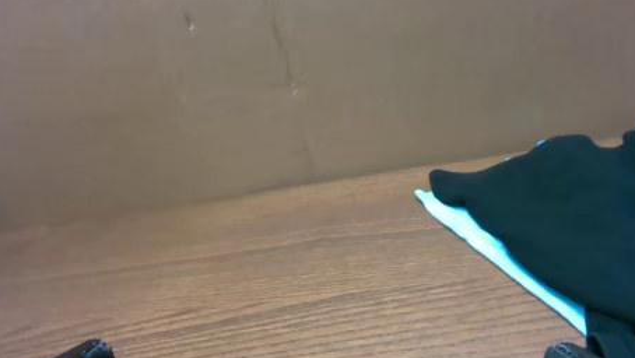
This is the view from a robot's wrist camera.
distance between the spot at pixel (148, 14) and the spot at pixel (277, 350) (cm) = 43.1
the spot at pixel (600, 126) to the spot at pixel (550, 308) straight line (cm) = 36.3
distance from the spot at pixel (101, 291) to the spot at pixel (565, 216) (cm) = 48.6
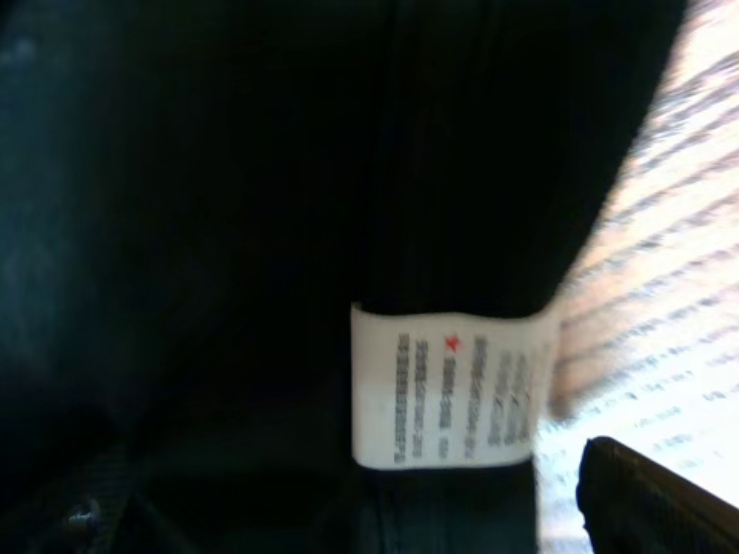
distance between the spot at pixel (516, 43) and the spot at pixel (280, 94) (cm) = 4.2
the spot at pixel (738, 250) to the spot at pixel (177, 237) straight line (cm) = 10.6
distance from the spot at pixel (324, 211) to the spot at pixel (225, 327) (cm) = 3.3
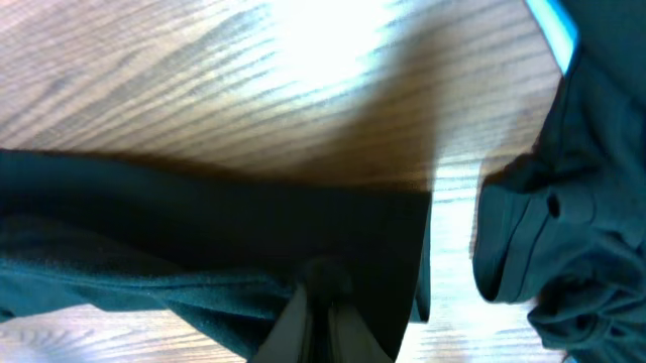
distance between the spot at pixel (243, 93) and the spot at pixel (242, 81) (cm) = 0.8
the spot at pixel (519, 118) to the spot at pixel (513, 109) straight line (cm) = 0.7
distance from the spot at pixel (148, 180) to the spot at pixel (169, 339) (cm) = 23.7
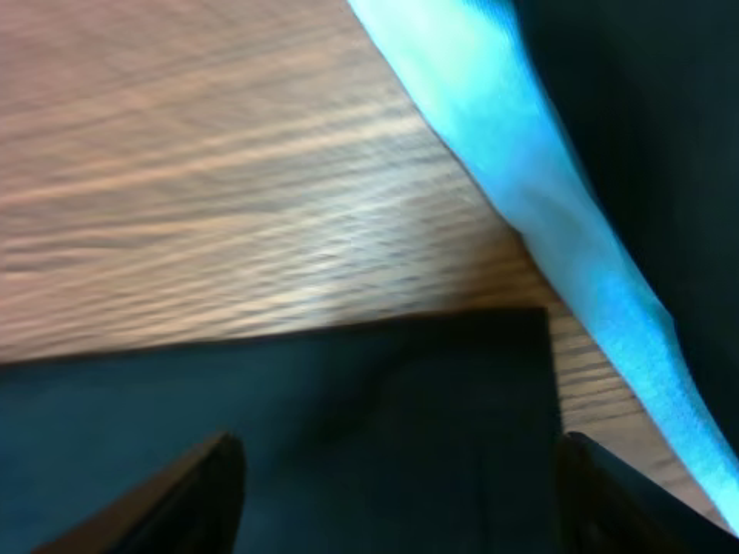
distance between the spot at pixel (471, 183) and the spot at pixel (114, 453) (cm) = 13.1
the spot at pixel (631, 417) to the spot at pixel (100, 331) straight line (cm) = 15.1
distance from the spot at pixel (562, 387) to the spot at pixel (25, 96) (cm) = 17.2
